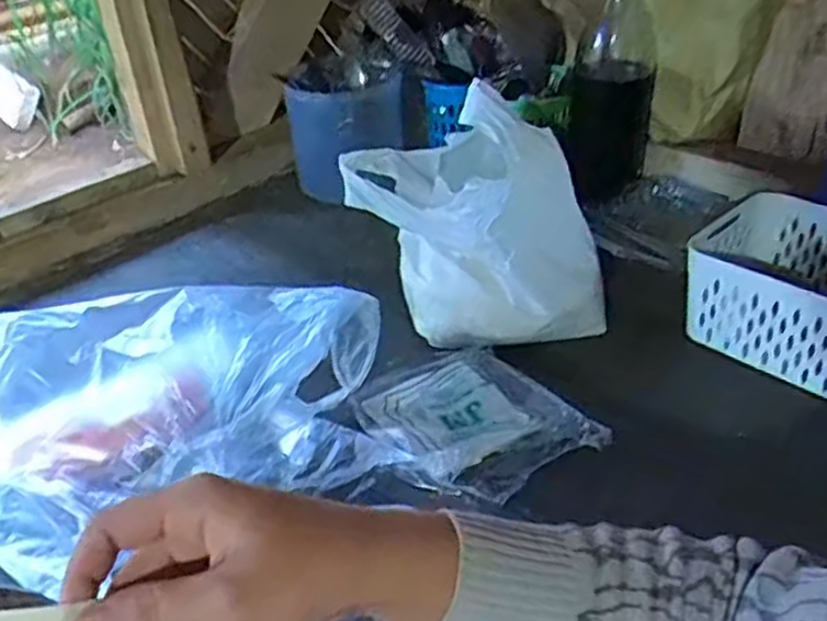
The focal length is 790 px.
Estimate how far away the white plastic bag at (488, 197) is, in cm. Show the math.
Edges: (468, 89), (603, 332)
Physical size ≈ 24.5 cm
Size in pixels = √((603 - 468)² + (332 - 89)²) = 278 px
Distance from the camera = focal length · physical size / size in pixels = 790 · 24.5 / 278 = 69.6 cm
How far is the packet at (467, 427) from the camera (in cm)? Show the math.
Edges: (362, 429), (609, 429)
Physical size ≈ 18.9 cm
Size in pixels = 609 - 362 = 247 px
Distance from the camera = focal length · physical size / size in pixels = 790 · 18.9 / 247 = 60.4 cm
